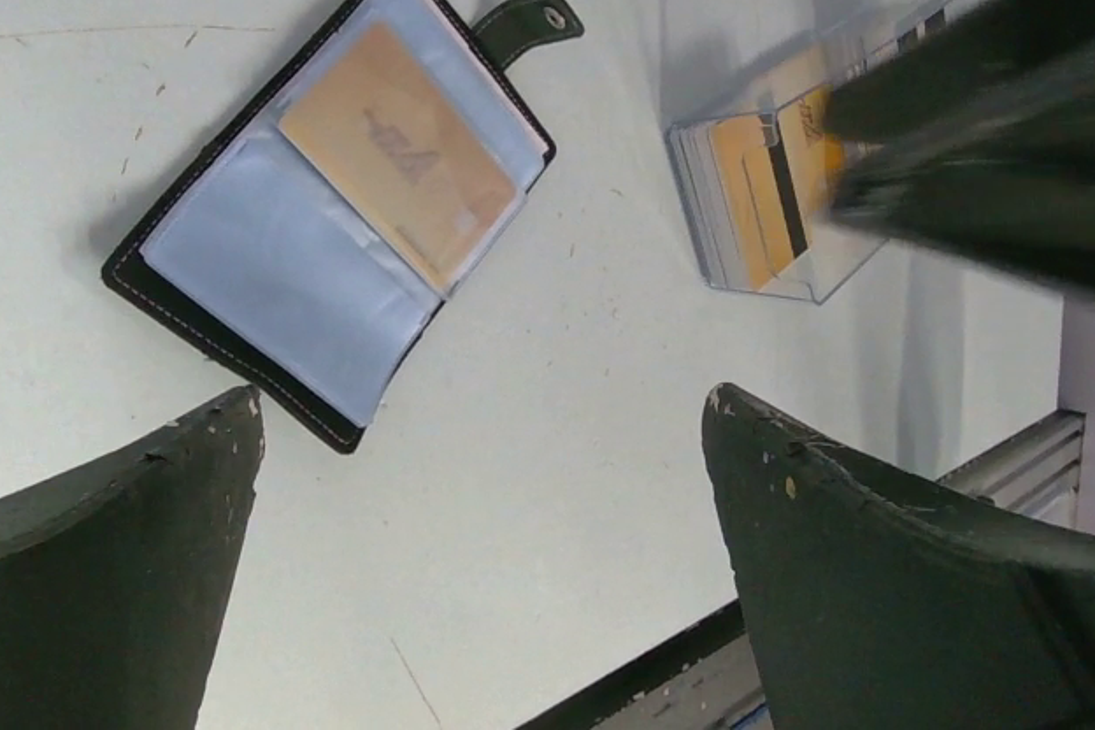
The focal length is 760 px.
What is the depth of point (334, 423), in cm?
26.5
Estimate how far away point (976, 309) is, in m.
0.583
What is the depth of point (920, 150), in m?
0.161
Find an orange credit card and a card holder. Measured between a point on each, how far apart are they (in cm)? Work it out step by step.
Orange credit card: pixel (376, 128), depth ≈ 26.8 cm
Card holder: pixel (304, 248), depth ≈ 25.8 cm
Gap in the image plane ≈ 4.9 cm
Depth gap = 26.8 − 25.8 = 1.0 cm
Distance = √(gap in the image plane² + depth gap²) = √(4.9² + 1.0²) = 5.0 cm
